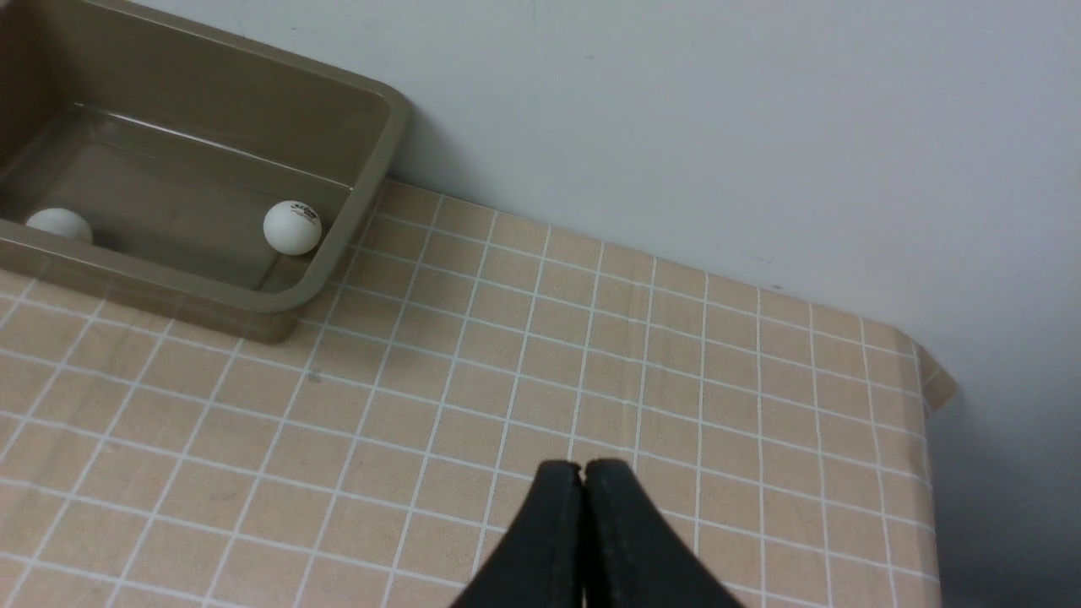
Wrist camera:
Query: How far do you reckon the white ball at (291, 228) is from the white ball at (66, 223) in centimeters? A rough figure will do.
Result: 14 cm
